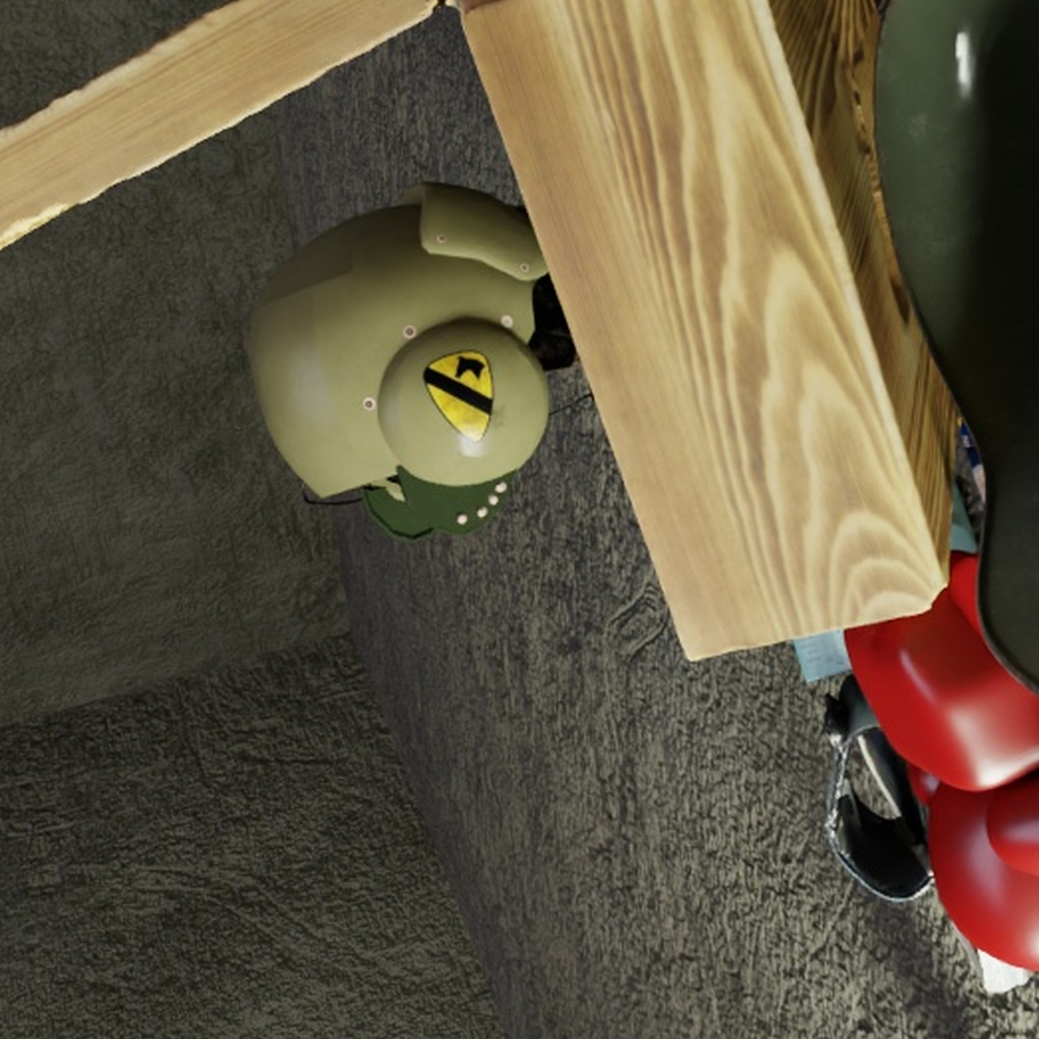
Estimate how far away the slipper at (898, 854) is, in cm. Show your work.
Edges: (828, 697), (1005, 994)
Actual size parallel to the image plane ≈ 17.5 cm
Apparent size = sqrt((1005 - 828)^2 + (994 - 697)^2) = 346 px
Focal length ≈ 1820 px
Depth = focal length * actual size / apparent size = 1820 * 17.5 / 346 = 92.1 cm
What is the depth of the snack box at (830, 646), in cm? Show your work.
Edges: (800, 674), (972, 514)
Actual size parallel to the image plane ≈ 12.1 cm
Apparent size = sqrt((972 - 800)^2 + (674 - 514)^2) = 235 px
Depth = focal length * actual size / apparent size = 1820 * 12.1 / 235 = 93.7 cm
